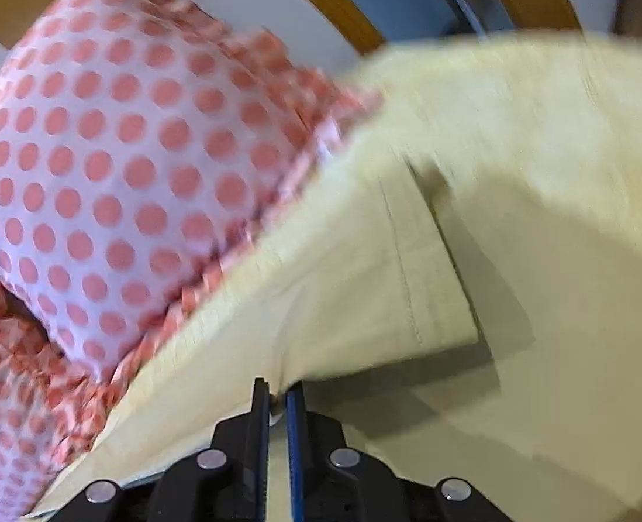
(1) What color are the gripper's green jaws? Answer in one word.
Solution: Black
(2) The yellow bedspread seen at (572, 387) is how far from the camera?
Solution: Approximately 99mm.
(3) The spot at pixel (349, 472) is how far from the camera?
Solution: Approximately 67mm.
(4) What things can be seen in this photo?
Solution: Two pillows with ruffled edges, pale yellow and beige fabric, and a black gripper holding some of the fabric.
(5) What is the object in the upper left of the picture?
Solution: A ruffled polka-dot pillow
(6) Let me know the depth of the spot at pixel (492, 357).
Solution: Approximately 128mm.
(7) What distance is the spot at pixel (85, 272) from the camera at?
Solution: Approximately 261mm.
